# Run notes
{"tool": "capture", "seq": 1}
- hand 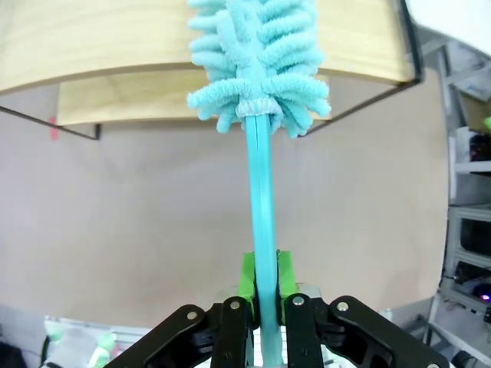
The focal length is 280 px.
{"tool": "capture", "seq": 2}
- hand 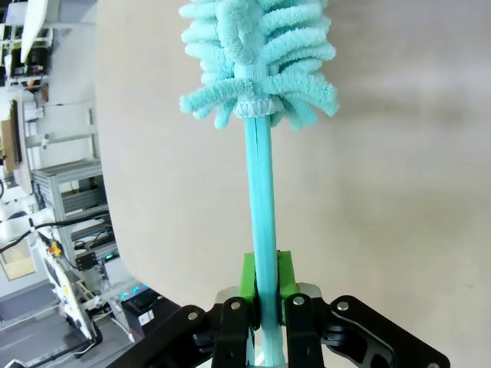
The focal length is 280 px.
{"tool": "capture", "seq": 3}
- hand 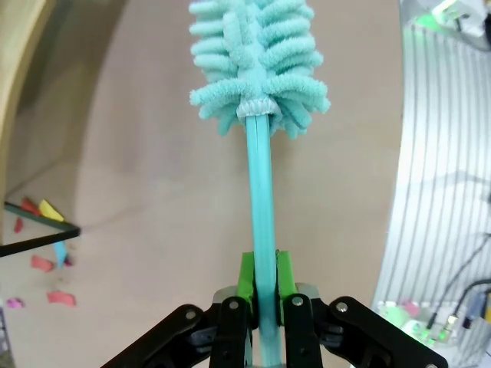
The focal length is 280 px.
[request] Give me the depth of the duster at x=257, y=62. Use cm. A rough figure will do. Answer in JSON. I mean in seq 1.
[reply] {"estimate_cm": 11}
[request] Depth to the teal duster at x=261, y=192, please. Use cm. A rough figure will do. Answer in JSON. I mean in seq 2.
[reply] {"estimate_cm": 12}
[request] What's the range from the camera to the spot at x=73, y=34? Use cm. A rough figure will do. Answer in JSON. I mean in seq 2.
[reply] {"estimate_cm": 251}
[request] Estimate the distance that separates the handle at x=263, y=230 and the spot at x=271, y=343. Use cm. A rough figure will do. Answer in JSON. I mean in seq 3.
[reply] {"estimate_cm": 6}
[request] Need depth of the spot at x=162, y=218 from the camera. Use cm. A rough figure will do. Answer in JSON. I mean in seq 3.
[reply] {"estimate_cm": 33}
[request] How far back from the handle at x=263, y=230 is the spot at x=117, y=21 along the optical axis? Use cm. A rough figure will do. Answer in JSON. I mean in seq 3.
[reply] {"estimate_cm": 21}
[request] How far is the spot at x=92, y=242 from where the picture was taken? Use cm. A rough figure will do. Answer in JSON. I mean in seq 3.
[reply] {"estimate_cm": 33}
